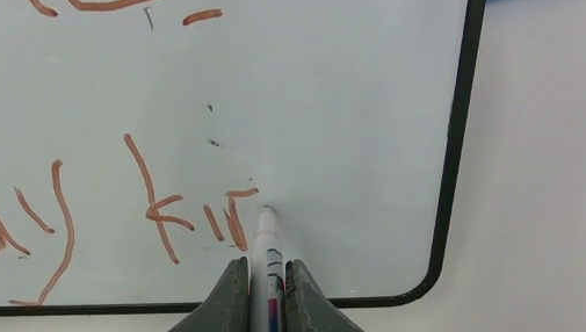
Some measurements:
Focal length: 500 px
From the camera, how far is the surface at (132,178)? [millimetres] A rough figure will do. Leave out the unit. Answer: 190
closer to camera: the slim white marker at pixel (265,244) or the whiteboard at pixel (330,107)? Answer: slim white marker
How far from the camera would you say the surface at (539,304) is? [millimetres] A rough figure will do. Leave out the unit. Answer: 257
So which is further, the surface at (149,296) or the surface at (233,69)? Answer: surface at (149,296)
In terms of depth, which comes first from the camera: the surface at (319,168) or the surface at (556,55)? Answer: surface at (319,168)
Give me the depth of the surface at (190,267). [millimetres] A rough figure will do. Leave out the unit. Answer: 209
